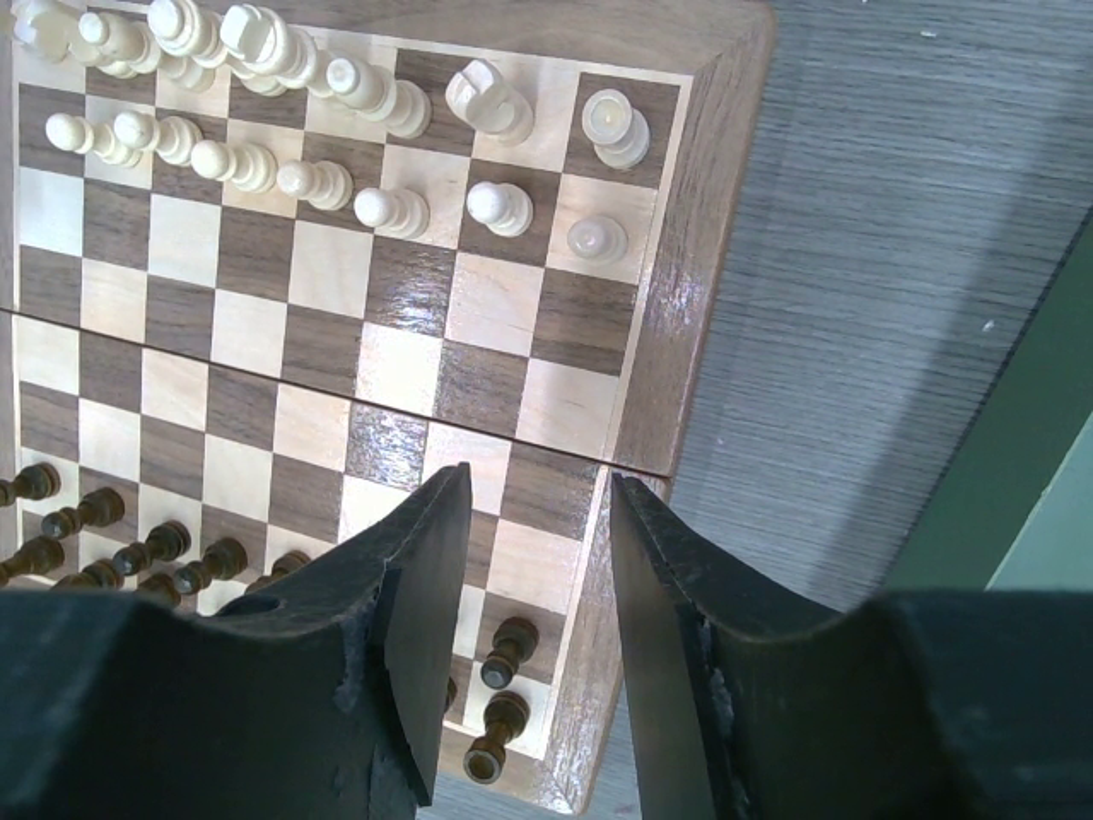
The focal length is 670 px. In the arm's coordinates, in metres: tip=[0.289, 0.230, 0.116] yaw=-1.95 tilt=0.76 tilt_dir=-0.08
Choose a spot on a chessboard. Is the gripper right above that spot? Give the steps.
Chessboard: at (251, 363)
Going straight down, the gripper lands at: (600, 430)
Gap right in the image: about -0.131 m
Gap up in the image: about 0.019 m
Image right, in the arm's axes = (cos(yaw), sin(yaw)) = (cos(-1.95), sin(-1.95)) = (-0.370, -0.929)
Image up, in the arm's axes = (-sin(yaw), cos(yaw)) = (0.929, -0.370)
Move = gap right * image right + gap up * image up = -0.131 * (-0.370, -0.929) + 0.019 * (0.929, -0.370) = (0.066, 0.115) m
Goal = tip + move = (0.289, 0.230) + (0.066, 0.115) = (0.355, 0.345) m
Length of the move = sqrt(0.066^2 + 0.115^2) = 0.133 m
Lined up (within 0.02 m)? 0.133 >= 0.02, so no
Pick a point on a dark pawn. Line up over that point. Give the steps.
Dark pawn: at (99, 508)
Going straight down, the gripper lands at: (600, 430)
Gap right in the image: about -0.204 m
Gap up in the image: about -0.042 m
Image right, in the arm's axes = (cos(yaw), sin(yaw)) = (cos(-1.95), sin(-1.95)) = (-0.370, -0.929)
Image up, in the arm's axes = (-sin(yaw), cos(yaw)) = (0.929, -0.370)
Move = gap right * image right + gap up * image up = -0.204 * (-0.370, -0.929) + (-0.042) * (0.929, -0.370) = (0.036, 0.205) m
Goal = tip + move = (0.289, 0.230) + (0.036, 0.205) = (0.325, 0.435) m
Length of the move = sqrt(0.036^2 + 0.205^2) = 0.208 m
Lined up to begin with (within 0.02 m)? 0.208 >= 0.02, so no
